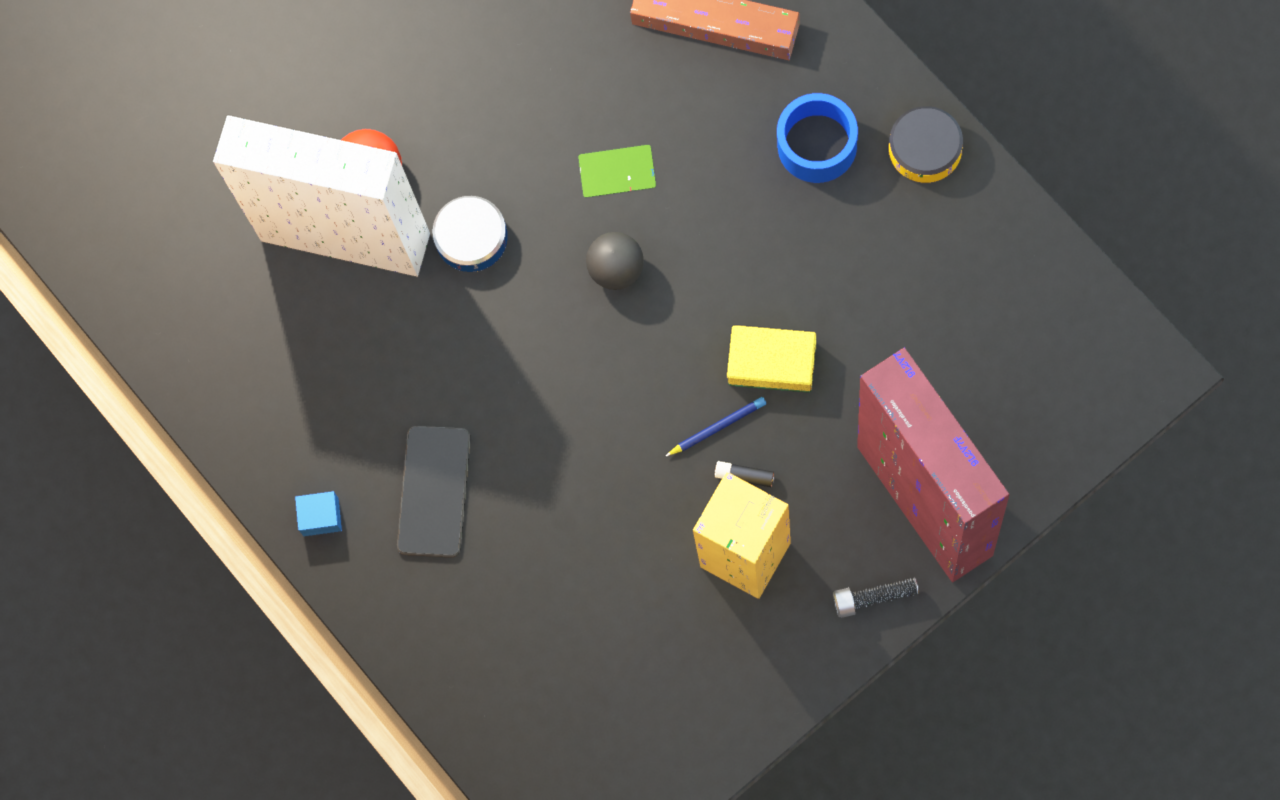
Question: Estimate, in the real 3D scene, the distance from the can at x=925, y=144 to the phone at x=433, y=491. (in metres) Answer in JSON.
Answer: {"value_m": 0.70}

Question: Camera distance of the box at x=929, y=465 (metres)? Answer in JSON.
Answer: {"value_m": 2.90}

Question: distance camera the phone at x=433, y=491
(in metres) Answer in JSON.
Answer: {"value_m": 3.23}

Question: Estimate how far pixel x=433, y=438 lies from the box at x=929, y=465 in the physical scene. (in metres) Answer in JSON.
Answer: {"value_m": 0.64}

